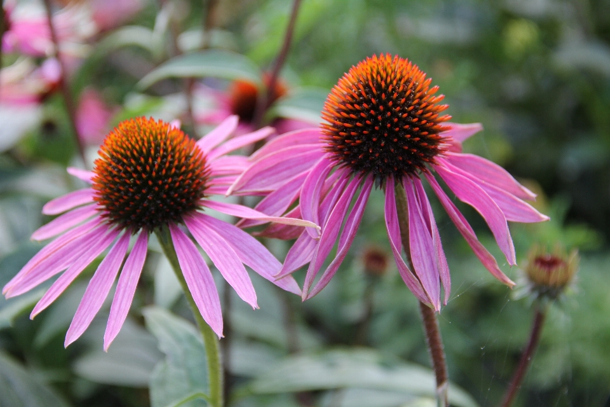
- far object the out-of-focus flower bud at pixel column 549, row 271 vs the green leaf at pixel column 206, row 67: The green leaf
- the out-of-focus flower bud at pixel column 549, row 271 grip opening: 21 millimeters
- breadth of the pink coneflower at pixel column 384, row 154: 84 millimeters
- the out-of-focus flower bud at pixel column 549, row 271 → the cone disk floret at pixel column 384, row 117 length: 79 millimeters
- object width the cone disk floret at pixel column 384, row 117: 34 millimeters
